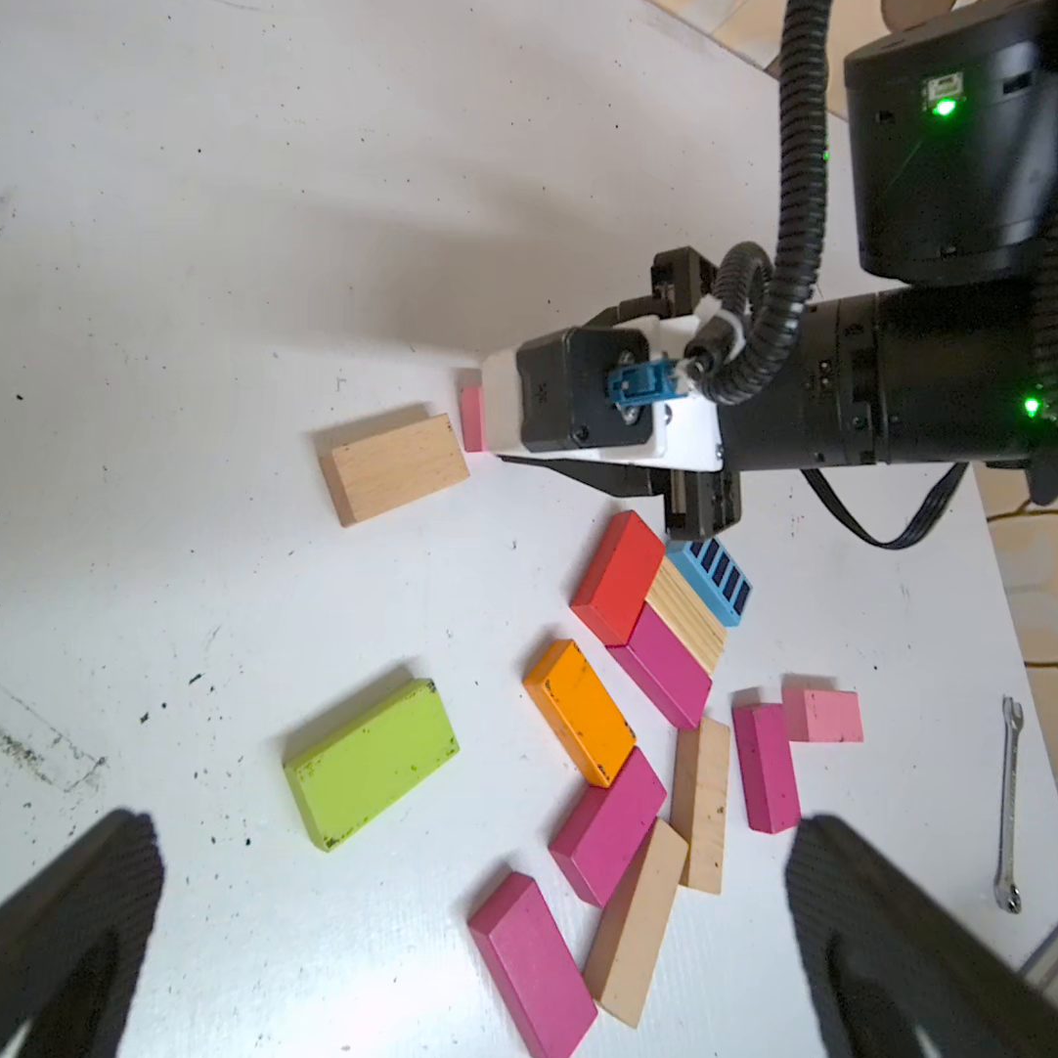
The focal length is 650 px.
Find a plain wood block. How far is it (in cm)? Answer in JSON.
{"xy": [627, 947], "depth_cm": 28.3}
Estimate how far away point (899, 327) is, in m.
0.216
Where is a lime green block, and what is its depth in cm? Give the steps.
Pixel: (385, 752)
Opposite edges: (301, 812), (446, 715)
Span in the image = √((446 - 301)² + (812 - 715)²) = 174 px
True span ≈ 6.1 cm
Distance = focal length × true span / span in the image = 650 × 6.1 / 174 = 22.8 cm
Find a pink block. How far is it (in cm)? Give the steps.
Pixel: (515, 931)
Opposite edges: (498, 987), (570, 952)
Span in the image = √((570 - 498)² + (987 - 952)²) = 80 px
True span ≈ 3.2 cm
Distance = focal length × true span / span in the image = 650 × 3.2 / 80 = 26.0 cm
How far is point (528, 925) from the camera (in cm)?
25.9
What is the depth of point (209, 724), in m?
0.221
